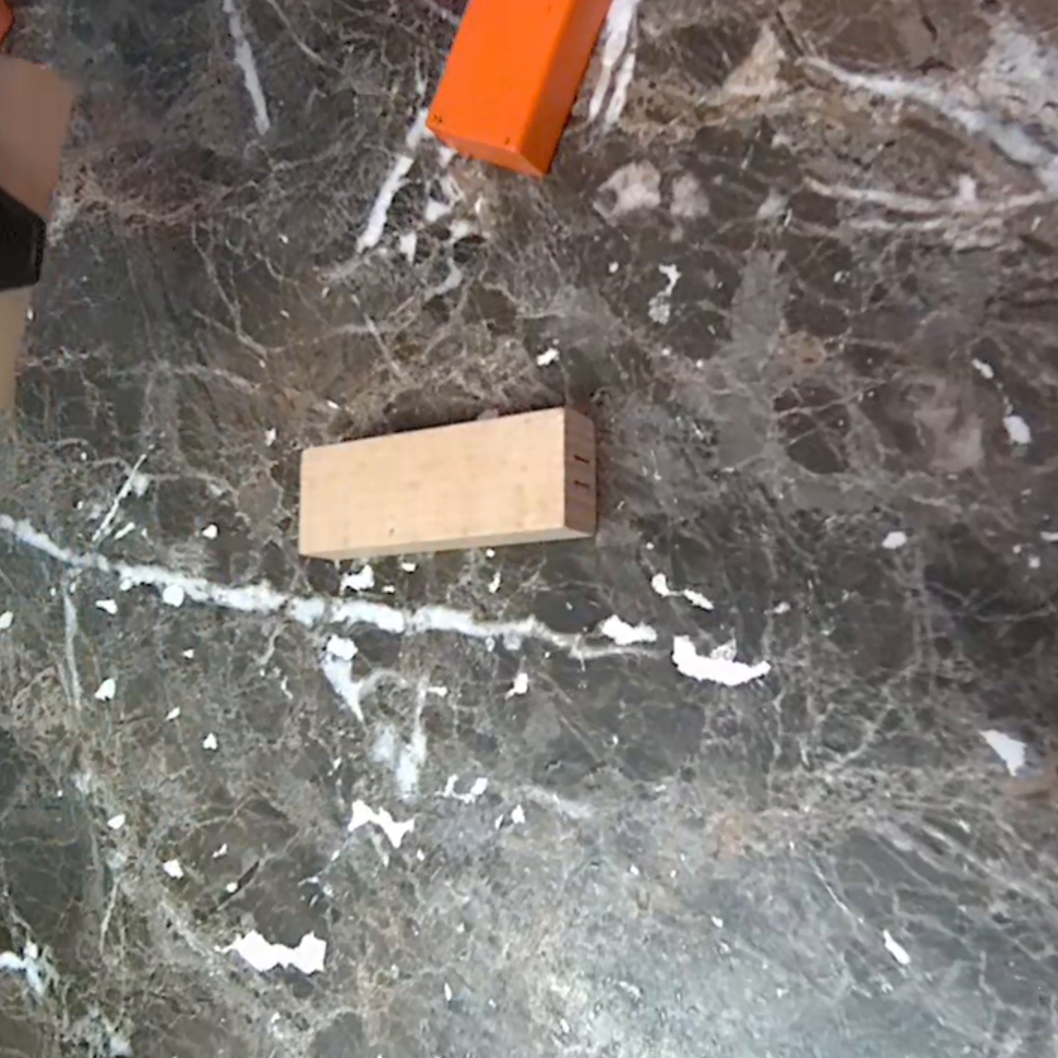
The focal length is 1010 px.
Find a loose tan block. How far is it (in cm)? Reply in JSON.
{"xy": [444, 482], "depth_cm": 22.9}
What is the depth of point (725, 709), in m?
0.208
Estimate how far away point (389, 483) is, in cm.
23.6
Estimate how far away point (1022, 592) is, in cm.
18.4
